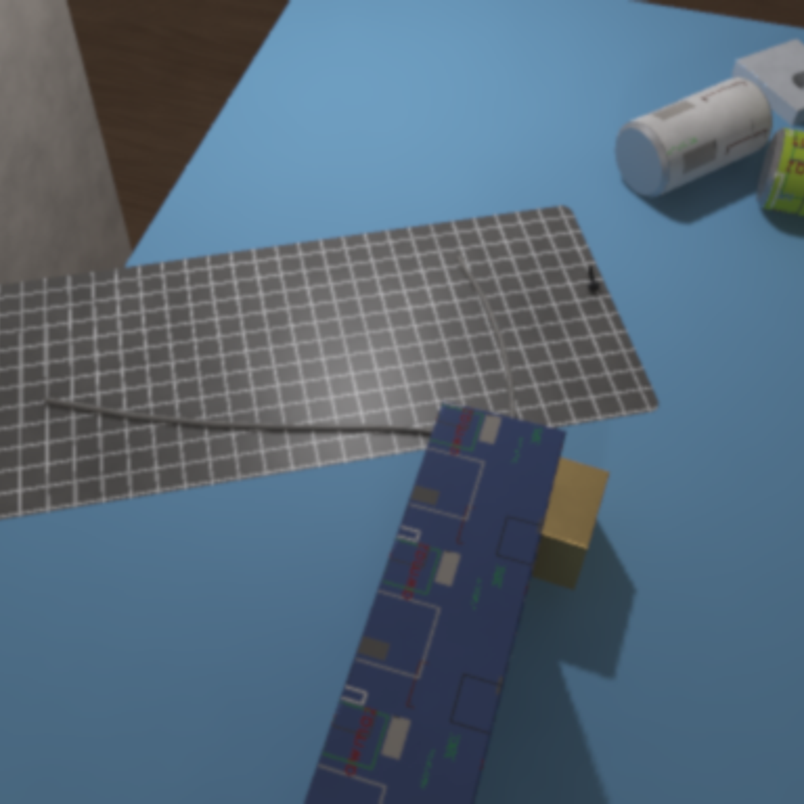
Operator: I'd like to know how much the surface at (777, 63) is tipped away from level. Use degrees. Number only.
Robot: 0
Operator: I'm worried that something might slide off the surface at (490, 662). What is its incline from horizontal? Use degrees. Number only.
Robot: 0
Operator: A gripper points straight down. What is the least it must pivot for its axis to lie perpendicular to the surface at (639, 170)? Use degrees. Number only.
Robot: 90
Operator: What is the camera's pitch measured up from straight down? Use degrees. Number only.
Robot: 37
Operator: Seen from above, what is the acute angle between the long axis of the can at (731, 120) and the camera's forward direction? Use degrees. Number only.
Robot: 57
